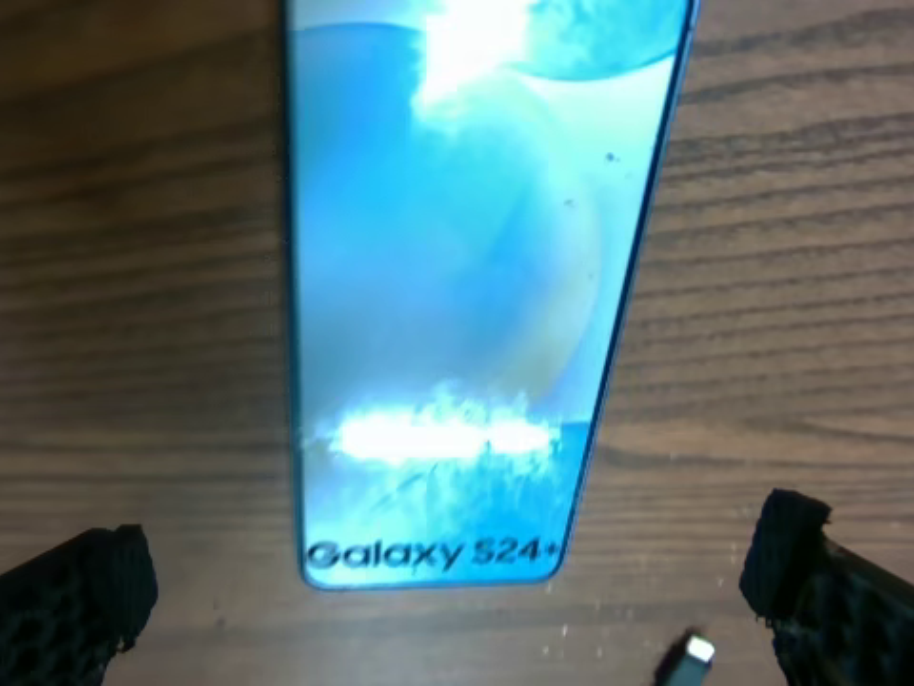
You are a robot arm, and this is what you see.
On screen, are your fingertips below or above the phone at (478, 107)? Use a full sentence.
The fingertips appear below the phone at (478, 107) in the picture.

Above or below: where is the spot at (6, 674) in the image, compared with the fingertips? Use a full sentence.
The spot at (6, 674) appears below the fingertips in the image.

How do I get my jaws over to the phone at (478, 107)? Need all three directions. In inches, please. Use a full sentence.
The move is 0.4 in right, 2.4 in up and 2.1 in forward.

